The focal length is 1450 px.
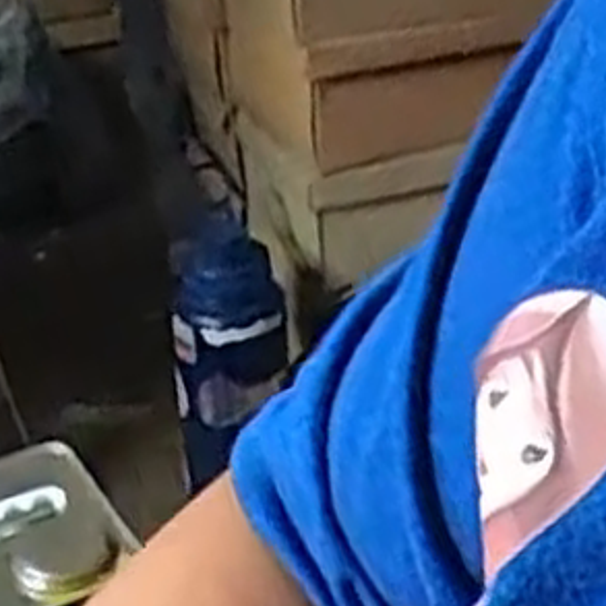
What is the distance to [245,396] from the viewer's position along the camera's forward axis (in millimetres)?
1120

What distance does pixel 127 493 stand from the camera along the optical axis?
1261 mm

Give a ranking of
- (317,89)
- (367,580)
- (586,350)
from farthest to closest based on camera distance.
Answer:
(317,89) > (367,580) > (586,350)

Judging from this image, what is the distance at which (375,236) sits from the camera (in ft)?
3.926

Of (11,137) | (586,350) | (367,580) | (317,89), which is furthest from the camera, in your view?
(11,137)

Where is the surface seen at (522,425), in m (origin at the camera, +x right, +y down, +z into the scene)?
(0.032, 0.018, 0.214)

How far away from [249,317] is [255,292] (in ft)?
0.065

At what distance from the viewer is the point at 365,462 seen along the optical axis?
30.7 centimetres

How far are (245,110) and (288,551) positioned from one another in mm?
914

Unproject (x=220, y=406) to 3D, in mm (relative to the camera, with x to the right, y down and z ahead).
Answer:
(-63, 80, 1129)

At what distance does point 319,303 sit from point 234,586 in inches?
32.54

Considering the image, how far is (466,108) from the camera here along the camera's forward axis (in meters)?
1.203

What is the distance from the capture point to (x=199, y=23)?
129.5 cm

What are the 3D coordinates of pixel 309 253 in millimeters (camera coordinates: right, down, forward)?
(5, -40, 1173)

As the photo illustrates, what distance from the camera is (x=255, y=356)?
3.632 ft

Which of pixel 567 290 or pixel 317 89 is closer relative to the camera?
pixel 567 290

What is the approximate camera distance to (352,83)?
3.679ft

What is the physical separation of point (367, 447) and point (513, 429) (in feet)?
0.309

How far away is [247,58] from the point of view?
3.982 ft

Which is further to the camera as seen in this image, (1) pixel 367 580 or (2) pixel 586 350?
(1) pixel 367 580

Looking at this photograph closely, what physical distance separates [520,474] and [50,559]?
72.2 cm

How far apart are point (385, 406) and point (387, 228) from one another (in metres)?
0.911
